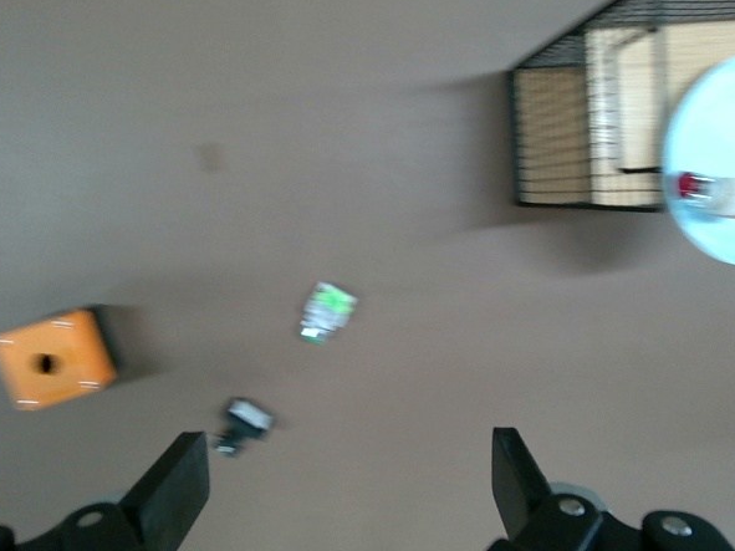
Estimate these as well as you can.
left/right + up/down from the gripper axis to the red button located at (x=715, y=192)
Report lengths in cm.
28.6 right, then 9.6 up
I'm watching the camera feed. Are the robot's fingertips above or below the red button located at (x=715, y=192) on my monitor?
below
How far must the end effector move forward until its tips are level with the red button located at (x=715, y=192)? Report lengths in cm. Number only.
24.2
